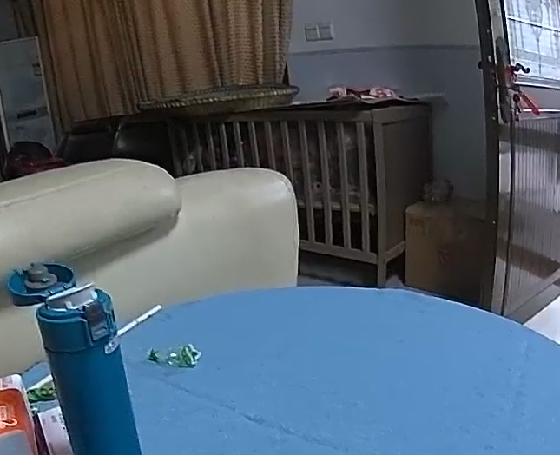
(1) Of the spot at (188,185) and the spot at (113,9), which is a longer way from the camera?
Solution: the spot at (113,9)
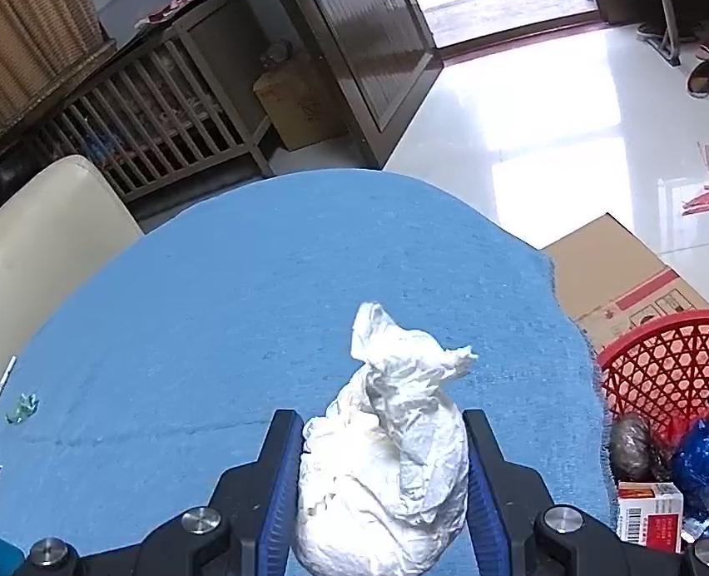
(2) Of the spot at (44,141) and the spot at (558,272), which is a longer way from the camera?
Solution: the spot at (44,141)
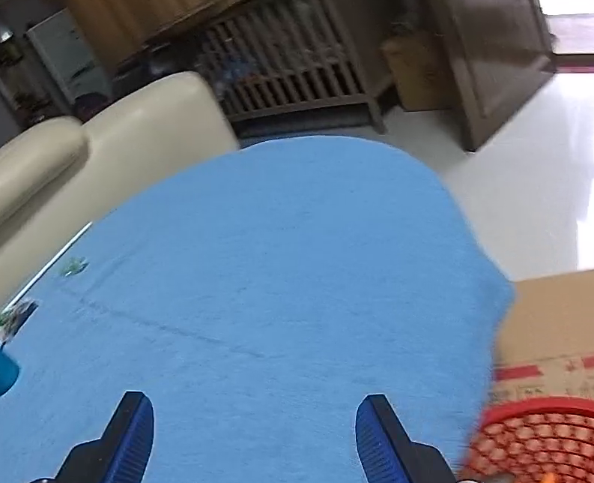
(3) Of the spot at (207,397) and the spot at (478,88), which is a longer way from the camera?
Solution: the spot at (478,88)
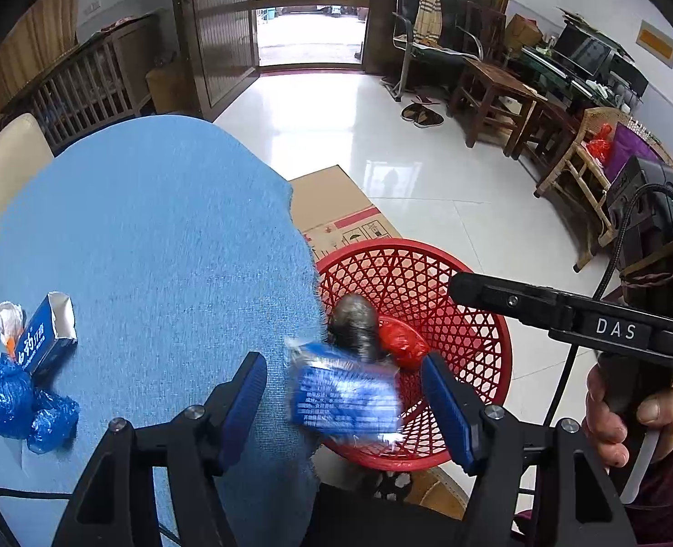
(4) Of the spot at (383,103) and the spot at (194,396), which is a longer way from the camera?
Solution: the spot at (383,103)
